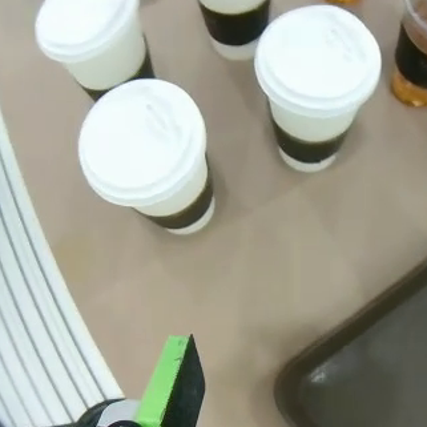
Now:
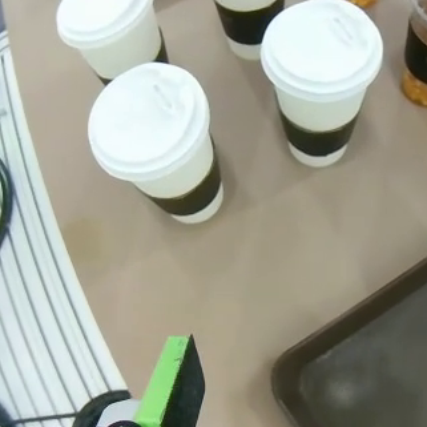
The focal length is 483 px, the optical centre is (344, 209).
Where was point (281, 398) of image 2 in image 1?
[284, 408]
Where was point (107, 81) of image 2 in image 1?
[93, 94]
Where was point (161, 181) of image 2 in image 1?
[159, 205]
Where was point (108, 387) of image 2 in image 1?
[105, 397]
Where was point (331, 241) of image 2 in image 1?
[326, 248]
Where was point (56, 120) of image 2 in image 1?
[37, 128]
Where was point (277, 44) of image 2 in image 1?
[273, 58]
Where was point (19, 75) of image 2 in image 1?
out of view
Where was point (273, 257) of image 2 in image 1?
[268, 266]
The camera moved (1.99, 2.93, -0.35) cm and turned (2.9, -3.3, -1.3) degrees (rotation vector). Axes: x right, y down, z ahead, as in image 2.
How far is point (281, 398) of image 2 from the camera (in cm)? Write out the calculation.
Same point in image 1: (284, 408)
Lens distortion: too large to triangulate
Depth by eye ≈ 38.0 cm
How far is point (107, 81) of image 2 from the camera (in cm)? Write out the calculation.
Same point in image 1: (93, 94)
Lens distortion: too large to triangulate
Depth by eye ≈ 32.7 cm
